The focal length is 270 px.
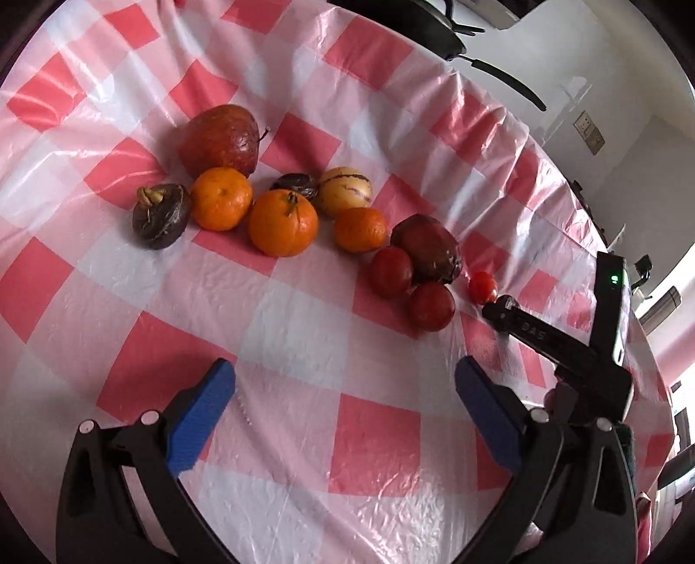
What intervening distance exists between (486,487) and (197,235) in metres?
0.267

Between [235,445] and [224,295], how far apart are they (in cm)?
8.1

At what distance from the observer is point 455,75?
0.162 meters

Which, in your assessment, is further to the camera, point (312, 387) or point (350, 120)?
point (350, 120)

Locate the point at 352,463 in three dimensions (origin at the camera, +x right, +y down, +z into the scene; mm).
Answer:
(3, 90, 114)

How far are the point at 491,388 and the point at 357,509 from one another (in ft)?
0.290

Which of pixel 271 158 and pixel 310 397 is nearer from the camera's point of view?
pixel 310 397

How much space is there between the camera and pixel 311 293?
17.1 centimetres

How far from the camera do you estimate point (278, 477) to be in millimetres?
94

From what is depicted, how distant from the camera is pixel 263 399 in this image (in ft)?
0.379

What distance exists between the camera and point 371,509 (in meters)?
0.100

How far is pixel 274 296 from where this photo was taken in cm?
15.5

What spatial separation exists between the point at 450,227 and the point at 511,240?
0.248 ft

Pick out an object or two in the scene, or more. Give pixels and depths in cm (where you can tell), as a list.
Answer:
- red apple [220,140]: 14.4 cm
- dark pan [434,31]
- red-and-white checked tablecloth [303,329]: 15.1 cm
- small tomato [482,287]: 26.0 cm
- yellow striped fruit [343,191]: 20.1 cm

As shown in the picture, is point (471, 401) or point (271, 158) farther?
point (271, 158)

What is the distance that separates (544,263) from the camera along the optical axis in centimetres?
27.3

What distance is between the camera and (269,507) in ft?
0.273

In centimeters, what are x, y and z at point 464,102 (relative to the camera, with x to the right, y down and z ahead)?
(10.3, -16.0, 17.7)
